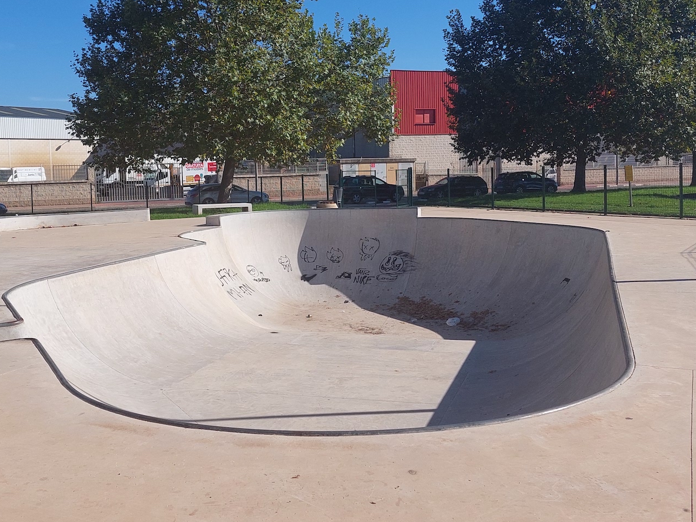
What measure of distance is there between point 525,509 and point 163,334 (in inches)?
297

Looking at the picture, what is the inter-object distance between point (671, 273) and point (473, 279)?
464cm

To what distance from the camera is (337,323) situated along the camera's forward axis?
42.6ft

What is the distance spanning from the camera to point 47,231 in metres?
19.8

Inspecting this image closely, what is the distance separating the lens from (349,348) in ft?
34.6

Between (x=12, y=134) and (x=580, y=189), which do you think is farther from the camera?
(x=12, y=134)

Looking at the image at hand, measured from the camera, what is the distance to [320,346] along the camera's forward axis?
35.0 ft

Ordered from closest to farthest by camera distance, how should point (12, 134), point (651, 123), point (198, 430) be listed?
point (198, 430) → point (651, 123) → point (12, 134)

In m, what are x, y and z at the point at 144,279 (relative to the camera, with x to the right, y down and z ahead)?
(-3.27, 0.29, 11.12)

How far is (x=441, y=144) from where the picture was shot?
165ft

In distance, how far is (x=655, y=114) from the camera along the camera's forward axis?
95.5ft

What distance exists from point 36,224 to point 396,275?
471 inches

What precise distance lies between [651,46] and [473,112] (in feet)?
24.6

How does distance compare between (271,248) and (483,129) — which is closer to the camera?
(271,248)

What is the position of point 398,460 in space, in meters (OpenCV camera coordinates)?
(0.29, 1.16, 4.23)

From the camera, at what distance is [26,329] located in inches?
299

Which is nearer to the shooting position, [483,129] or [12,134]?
[483,129]

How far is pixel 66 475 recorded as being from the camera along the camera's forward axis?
13.3 ft

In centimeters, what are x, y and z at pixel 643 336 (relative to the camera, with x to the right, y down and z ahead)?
(282, 71, 699)

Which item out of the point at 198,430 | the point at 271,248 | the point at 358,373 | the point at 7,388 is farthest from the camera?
the point at 271,248

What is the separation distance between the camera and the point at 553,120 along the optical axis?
29.4 metres

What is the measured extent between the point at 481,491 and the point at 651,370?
2733mm

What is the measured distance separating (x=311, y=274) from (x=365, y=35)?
483 inches
